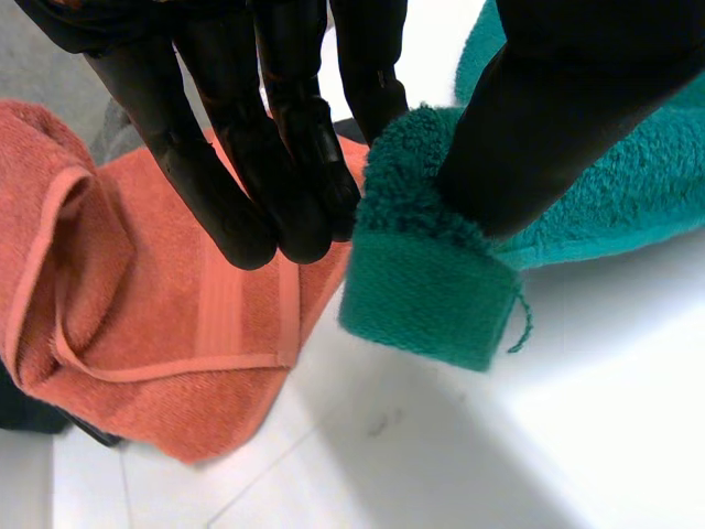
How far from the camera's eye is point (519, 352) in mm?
249

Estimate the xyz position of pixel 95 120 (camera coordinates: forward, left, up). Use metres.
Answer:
(0.603, 0.363, 0.208)

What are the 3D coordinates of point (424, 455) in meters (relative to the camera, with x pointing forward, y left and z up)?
(0.242, -0.040, -0.106)

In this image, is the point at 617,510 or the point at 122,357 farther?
the point at 122,357

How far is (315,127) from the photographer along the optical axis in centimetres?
13.3

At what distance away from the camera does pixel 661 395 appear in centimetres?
21.2

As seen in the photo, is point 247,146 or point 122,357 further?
point 122,357

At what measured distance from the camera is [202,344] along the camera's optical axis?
0.30 m

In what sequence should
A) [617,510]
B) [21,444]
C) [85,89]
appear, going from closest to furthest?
[617,510] < [21,444] < [85,89]

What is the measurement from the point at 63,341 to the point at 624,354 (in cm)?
34.0

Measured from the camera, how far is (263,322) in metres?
0.31

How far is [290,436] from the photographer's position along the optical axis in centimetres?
28.4

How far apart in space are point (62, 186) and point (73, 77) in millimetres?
430

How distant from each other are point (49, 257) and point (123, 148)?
0.14 metres

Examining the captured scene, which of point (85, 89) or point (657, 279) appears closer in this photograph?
point (657, 279)

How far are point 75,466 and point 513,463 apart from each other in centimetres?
34.2

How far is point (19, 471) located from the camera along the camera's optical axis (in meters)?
0.36

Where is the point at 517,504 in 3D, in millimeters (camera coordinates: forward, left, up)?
(213, -81, -117)

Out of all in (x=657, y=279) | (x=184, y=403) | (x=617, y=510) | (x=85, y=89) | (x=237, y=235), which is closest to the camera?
(x=237, y=235)

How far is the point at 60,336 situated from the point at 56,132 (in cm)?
13.1

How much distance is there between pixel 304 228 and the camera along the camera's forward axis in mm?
121

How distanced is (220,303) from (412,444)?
167 millimetres

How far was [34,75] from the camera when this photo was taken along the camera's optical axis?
1.789ft
